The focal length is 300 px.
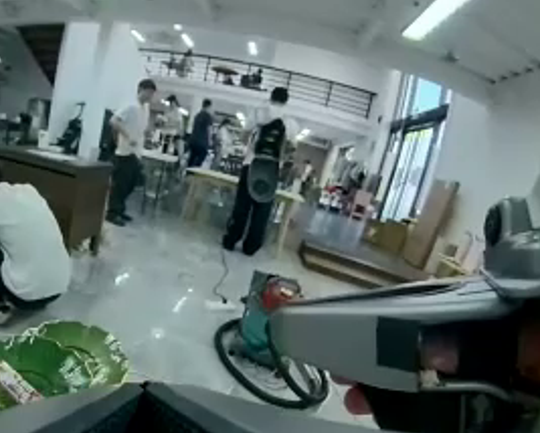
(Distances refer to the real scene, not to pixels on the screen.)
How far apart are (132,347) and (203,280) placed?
107.8 centimetres

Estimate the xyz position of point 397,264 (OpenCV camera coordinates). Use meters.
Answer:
(1.767, 0.623, 4.413)

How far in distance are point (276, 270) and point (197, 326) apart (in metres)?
1.561

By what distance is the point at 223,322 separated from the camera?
1.902 meters

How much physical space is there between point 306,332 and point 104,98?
493.7cm

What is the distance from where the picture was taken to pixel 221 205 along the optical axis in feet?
13.699

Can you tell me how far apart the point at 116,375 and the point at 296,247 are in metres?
3.921

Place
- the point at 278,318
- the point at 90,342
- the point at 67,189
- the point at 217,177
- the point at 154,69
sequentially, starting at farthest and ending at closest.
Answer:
the point at 154,69, the point at 217,177, the point at 67,189, the point at 90,342, the point at 278,318

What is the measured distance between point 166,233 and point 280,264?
128.3 centimetres

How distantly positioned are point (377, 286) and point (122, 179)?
323.4 centimetres

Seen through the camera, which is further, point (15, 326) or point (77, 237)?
point (77, 237)

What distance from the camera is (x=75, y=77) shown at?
157.92 inches

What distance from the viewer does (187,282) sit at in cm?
227.0

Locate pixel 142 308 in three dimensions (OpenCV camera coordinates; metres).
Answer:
(-0.743, 0.571, 1.701)

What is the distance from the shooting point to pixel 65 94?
13.150ft

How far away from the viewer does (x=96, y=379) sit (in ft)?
1.339

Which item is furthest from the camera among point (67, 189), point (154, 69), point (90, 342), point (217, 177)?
point (154, 69)

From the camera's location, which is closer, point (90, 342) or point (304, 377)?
point (90, 342)

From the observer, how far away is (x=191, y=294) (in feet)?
6.914

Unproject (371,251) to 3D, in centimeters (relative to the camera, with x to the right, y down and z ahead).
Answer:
(145.7, 48.8, 463.1)

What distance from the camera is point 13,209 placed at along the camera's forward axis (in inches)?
38.88

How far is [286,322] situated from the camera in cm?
14.0

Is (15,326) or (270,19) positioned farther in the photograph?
(270,19)
